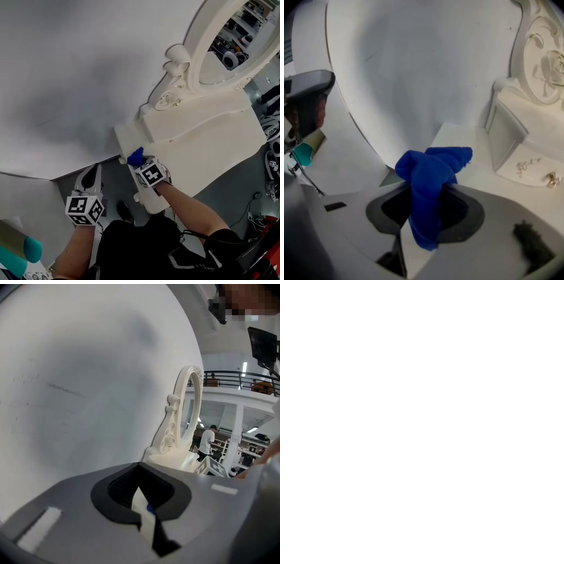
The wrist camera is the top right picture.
Question: depth of the point at (x=390, y=85)
Reply in plain English.
Answer: The distance from the camera to the point at (x=390, y=85) is 0.241 metres.

Question: How much larger is the depth of the point at (x=369, y=122) than that of the point at (x=491, y=90)? Reply in plain English.
Answer: The depth of the point at (x=369, y=122) exceeds that of the point at (x=491, y=90) by 0.326 metres.

Question: Please compute the straight-line distance between the point at (x=433, y=183) and the blue cloth at (x=431, y=169). Reply in plain English.
Answer: The distance separating the point at (x=433, y=183) and the blue cloth at (x=431, y=169) is roughly 0.015 metres.

Question: what depth is the blue cloth at (x=431, y=169) at
Reply in plain English.
Answer: In this image, the depth of the blue cloth at (x=431, y=169) is roughly 0.089 metres.

Question: What distance is the point at (x=433, y=183) from the camera at? Reply in plain English.
Answer: Along the camera's viewing axis, the point at (x=433, y=183) is 0.083 metres out.

Question: So which is further, the point at (x=464, y=82) or the point at (x=356, y=183)? Reply in plain English.
Answer: Comparing how far the point at (x=464, y=82) and the point at (x=356, y=183) are from the camera, the farther is the point at (x=356, y=183).

Question: dist the point at (x=464, y=82) to the point at (x=410, y=126)? Reply in plain English.
Answer: The point at (x=410, y=126) lies at a distance from the point at (x=464, y=82) of about 0.233 metres.

Question: Report the depth value at the point at (x=410, y=126). Reply in plain English.
Answer: Measured from the camera, the point at (x=410, y=126) is 0.321 metres away.

